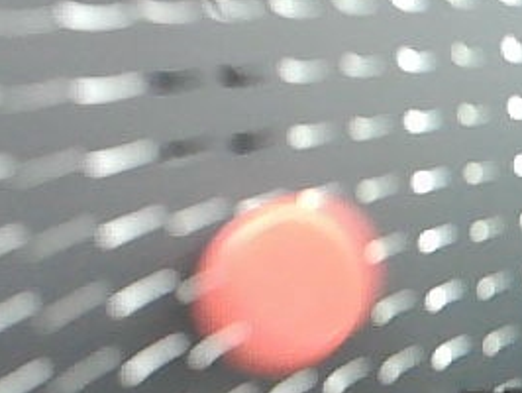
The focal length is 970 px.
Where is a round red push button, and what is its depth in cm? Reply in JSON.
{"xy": [287, 274], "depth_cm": 22.0}
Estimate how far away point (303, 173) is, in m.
0.244
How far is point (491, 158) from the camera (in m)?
0.269
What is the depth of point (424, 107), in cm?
25.8
